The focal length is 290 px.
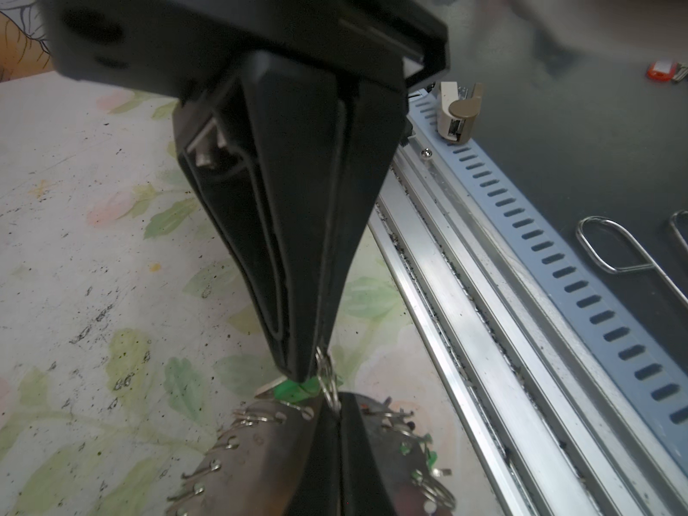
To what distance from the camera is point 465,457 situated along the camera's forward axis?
158 mm

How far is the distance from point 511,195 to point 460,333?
0.416ft

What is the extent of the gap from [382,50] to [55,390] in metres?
0.258

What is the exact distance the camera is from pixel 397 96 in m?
0.076

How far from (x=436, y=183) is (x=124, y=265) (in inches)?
10.51

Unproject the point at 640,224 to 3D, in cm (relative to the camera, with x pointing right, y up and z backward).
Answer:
(22.4, 2.4, -22.1)

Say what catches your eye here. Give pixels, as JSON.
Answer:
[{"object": "small wire ring", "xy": [326, 373]}]

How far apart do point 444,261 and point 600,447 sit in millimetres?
126

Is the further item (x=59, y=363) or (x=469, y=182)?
(x=469, y=182)

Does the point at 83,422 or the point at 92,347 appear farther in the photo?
the point at 92,347

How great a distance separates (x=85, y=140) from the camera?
31.6cm

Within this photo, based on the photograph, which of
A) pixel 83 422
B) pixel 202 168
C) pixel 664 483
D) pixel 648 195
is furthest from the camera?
pixel 648 195

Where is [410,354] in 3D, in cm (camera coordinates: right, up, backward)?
(4.2, -5.6, -18.6)

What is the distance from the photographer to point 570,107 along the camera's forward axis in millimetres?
296

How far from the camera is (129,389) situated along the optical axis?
7.18 inches

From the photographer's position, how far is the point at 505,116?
29.5 cm

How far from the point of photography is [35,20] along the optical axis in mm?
417

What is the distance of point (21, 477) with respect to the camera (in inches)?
6.40
